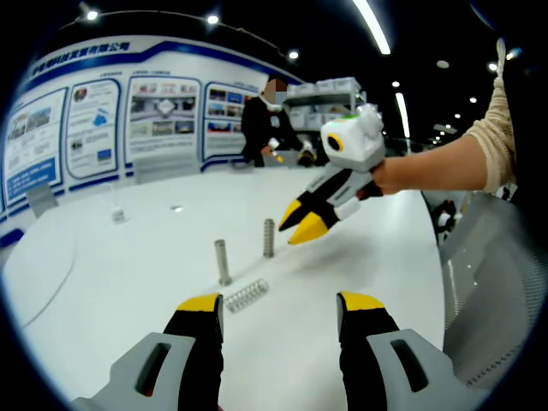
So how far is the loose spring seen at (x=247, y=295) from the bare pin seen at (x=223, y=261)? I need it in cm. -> 4.6 centimeters
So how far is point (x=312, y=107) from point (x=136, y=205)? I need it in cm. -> 321.2 centimeters
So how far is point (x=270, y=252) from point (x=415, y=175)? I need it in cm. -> 24.1 centimeters
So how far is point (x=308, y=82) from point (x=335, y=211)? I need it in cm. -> 396.0 centimeters
